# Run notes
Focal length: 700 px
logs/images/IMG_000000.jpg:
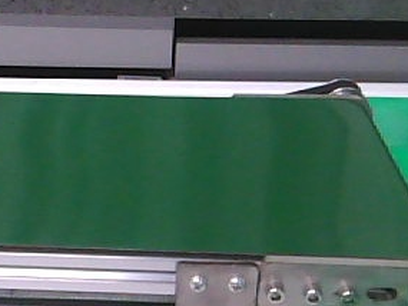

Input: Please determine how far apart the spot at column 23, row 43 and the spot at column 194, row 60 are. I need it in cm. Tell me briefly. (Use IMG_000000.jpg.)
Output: Roughly 14.6 centimeters.
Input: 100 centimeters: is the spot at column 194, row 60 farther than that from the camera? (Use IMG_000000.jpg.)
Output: no
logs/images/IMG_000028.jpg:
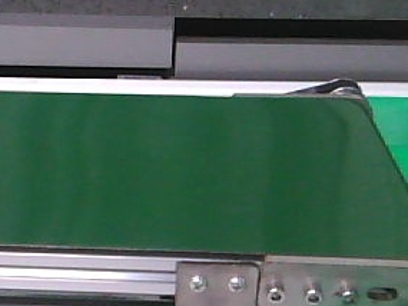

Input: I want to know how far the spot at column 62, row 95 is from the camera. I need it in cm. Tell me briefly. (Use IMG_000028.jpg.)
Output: Roughly 41.0 centimeters from the viewpoint.
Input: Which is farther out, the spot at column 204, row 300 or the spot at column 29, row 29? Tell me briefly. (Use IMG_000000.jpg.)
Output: The spot at column 29, row 29 is more distant.
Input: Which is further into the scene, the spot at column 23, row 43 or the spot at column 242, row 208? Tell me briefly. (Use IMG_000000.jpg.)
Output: Looks like the spot at column 23, row 43.
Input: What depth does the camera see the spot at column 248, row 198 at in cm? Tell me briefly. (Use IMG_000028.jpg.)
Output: 32.7 centimeters from the camera.
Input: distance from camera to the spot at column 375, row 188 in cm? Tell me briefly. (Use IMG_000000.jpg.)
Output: Approximately 34.3 centimeters.
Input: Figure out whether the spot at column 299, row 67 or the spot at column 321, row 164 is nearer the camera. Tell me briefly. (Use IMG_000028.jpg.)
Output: The spot at column 321, row 164 sits closer.
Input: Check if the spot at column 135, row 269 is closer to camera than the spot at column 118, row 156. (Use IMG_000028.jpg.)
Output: yes
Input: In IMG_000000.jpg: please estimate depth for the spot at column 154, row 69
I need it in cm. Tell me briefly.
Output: The spot at column 154, row 69 sits about 61.3 centimeters away.
